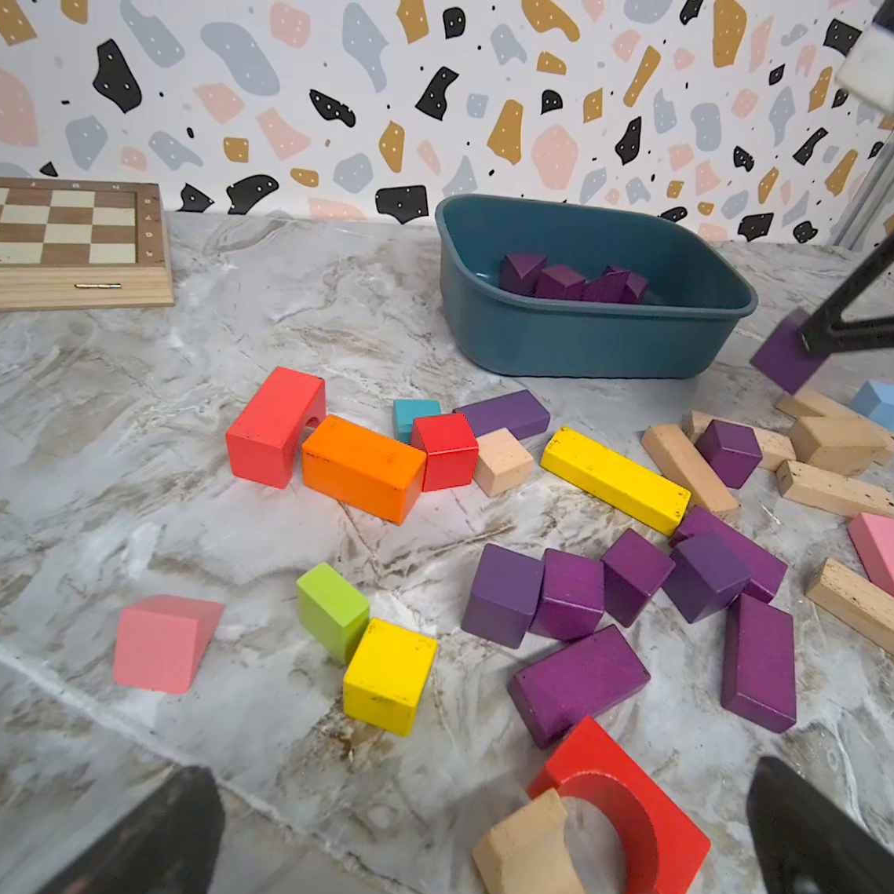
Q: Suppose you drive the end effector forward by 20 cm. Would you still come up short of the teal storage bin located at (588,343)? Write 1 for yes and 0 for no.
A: 1
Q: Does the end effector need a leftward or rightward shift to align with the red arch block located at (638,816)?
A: Right
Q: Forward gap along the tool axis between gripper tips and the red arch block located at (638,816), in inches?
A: Roughly 2.2 in
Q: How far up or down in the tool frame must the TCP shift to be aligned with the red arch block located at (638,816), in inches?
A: 3.8 in down
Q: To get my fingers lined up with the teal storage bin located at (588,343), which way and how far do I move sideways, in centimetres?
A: 7.3 cm right
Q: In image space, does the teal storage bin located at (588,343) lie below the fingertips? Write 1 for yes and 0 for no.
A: 0
